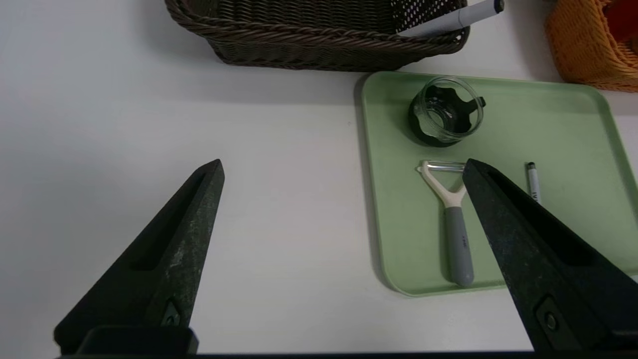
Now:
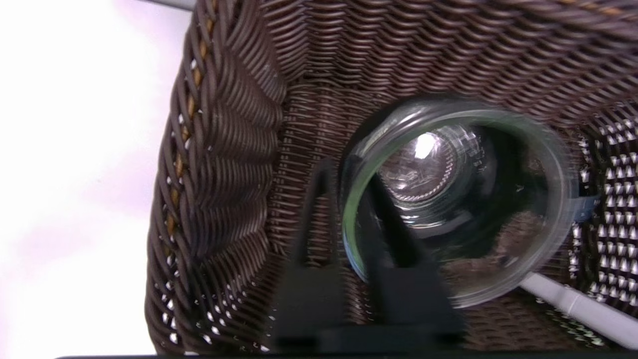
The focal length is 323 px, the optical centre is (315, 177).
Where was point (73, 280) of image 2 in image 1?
[102, 92]
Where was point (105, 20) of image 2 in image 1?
out of view
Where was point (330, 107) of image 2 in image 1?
out of view
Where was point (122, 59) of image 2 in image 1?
out of view
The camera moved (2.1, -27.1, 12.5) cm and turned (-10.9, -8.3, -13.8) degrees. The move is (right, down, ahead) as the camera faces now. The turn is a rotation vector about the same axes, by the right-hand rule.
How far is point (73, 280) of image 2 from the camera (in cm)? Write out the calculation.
In image 1: (102, 92)
Lens distortion: small
Without the rotation = (102, 92) rotated by (10.9, 8.3, 13.8) degrees = (182, -13)
Shift in y = -13 - 280 = -293 px
Pixels from centre = -13 - 177 = -190 px
Depth = (focal length · move down - pixels from centre · move ahead) / shift = (323 · (-27.1) - (-190) · 12.5) / (-293) = (-8753.3 - (-2375)) / (-293) = -6378.3 / (-293) = 21.8 cm
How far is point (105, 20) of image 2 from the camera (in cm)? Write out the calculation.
In image 1: out of view, so can't triangulate
Estimated depth ≈ 23.0 cm
